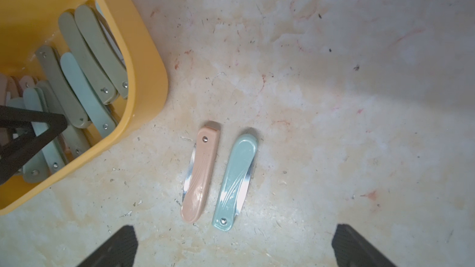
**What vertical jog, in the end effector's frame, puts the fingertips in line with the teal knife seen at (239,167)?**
1.6 in down

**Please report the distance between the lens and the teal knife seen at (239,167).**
approximately 7.6 in

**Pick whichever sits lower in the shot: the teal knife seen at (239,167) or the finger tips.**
the finger tips

